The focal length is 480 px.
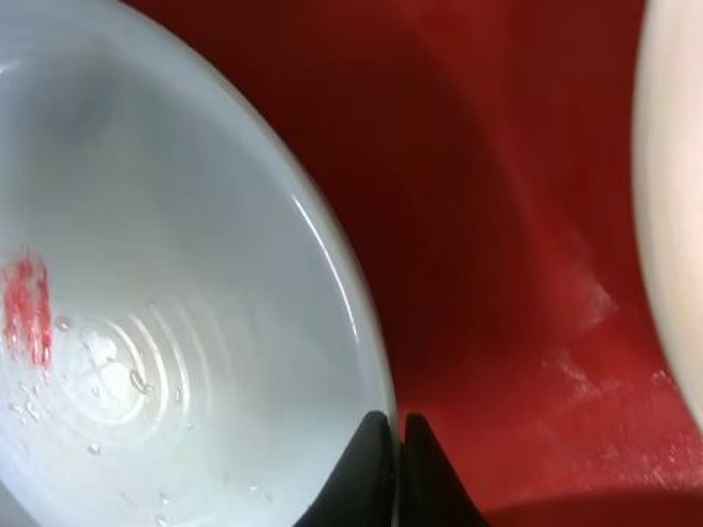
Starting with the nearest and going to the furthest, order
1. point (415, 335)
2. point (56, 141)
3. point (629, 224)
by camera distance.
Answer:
point (629, 224) < point (415, 335) < point (56, 141)

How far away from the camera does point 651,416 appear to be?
8.8 cm

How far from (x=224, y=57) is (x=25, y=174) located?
0.067 meters

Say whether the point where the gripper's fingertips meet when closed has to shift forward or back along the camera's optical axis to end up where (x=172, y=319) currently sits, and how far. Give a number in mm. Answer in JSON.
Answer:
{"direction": "forward", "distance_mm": 29}

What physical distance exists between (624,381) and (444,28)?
0.076 m

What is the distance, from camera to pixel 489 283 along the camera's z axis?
0.095m

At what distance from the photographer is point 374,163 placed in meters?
0.098

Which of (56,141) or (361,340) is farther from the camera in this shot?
(56,141)

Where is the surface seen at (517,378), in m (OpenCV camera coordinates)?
(0.035, 0.024, 0.097)

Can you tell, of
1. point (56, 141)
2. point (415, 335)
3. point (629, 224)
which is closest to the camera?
point (629, 224)

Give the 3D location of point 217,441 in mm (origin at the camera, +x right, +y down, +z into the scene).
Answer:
(-35, 46, 127)

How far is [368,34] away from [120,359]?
104mm

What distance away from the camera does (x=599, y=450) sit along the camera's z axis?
0.306 ft

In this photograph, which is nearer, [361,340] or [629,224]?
[629,224]

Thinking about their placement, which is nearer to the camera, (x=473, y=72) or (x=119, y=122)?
(x=473, y=72)

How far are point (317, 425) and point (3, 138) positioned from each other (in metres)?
0.110

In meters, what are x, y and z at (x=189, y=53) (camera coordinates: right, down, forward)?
(-0.035, -0.046, 0.106)

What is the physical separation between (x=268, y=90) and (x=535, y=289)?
7.0cm

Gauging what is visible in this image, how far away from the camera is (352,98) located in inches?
3.82

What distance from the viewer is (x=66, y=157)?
0.125 meters

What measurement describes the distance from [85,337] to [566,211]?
0.415 feet

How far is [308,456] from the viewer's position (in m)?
0.118

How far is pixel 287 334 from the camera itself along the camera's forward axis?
110 millimetres

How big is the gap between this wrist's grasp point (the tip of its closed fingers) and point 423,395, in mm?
14

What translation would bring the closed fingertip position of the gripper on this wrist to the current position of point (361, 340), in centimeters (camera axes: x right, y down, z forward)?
(-0.6, -1.8, 0.9)

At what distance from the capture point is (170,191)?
114 millimetres

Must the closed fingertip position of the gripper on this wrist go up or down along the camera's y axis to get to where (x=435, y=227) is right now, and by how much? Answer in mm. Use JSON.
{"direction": "up", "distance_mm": 42}
